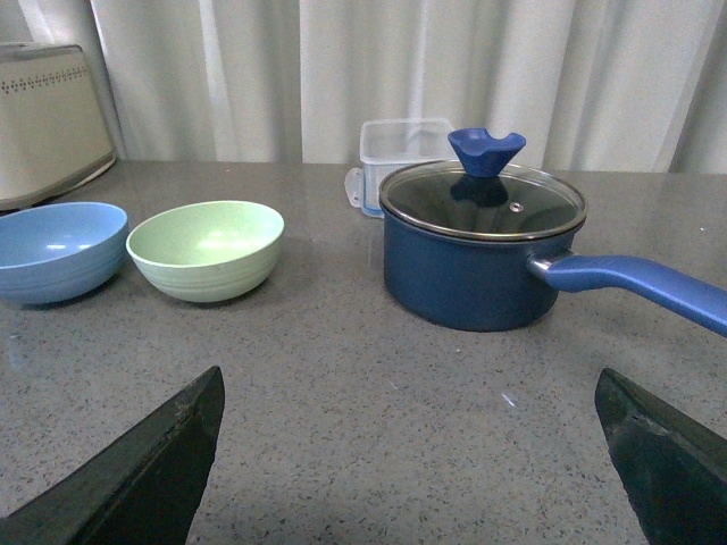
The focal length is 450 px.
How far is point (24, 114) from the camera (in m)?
0.549
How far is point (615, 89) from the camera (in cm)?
66.6
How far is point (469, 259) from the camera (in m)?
0.324
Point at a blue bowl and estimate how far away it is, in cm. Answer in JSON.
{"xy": [86, 256], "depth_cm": 37.2}
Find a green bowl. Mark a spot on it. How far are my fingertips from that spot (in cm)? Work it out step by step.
Where the fingertips would meet: at (399, 379), depth ≈ 10.0 cm
Green bowl: at (202, 252), depth ≈ 44.7 cm
Ahead = object depth - fingertip depth = 44.7 - 10.0 = 34.7 cm
Right of the fingertips ≈ -16.8 cm
Down from the fingertips ≈ -4.8 cm
Straight-line distance = √(ahead² + right² + down²) = √(34.7² + (-16.8)² + (-4.8)²) = 38.9 cm
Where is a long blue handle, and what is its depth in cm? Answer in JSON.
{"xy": [695, 300], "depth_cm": 23.6}
